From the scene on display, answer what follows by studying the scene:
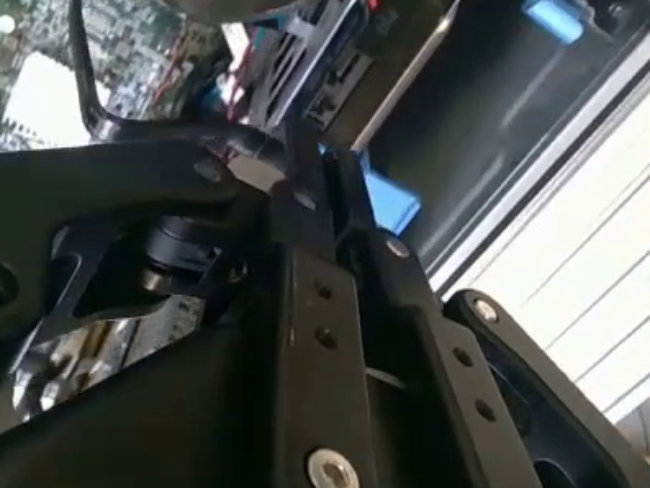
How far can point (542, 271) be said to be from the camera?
41.7cm

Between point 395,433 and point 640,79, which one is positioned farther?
point 640,79

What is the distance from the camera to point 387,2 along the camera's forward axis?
0.576ft

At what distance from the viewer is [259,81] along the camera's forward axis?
24.4 cm

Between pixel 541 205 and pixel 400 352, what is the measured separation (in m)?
0.309

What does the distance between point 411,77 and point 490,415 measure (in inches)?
4.94

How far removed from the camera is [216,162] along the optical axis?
0.119 metres

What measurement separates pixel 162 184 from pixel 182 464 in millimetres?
48

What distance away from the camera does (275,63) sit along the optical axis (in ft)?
0.776

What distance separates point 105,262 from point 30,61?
25.6cm

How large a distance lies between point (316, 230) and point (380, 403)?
0.034 metres

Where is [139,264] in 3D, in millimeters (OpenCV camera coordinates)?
(-31, 3, 108)

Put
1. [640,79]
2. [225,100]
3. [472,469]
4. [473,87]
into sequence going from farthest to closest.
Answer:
[225,100] → [473,87] → [640,79] → [472,469]

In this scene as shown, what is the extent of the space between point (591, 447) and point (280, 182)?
0.068 meters

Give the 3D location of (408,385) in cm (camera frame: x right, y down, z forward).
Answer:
(1.2, 2.1, 9.9)

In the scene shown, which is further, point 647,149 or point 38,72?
point 647,149

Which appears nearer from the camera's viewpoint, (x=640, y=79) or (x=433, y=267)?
(x=640, y=79)

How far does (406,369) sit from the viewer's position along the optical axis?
0.102 metres

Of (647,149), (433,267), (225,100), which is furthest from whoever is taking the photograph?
(647,149)

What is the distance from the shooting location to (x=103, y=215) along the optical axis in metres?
0.092

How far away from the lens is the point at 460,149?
238 millimetres

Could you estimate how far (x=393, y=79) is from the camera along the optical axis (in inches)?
7.52

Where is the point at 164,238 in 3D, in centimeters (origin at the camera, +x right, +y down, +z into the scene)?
(-2.7, -0.1, 10.7)
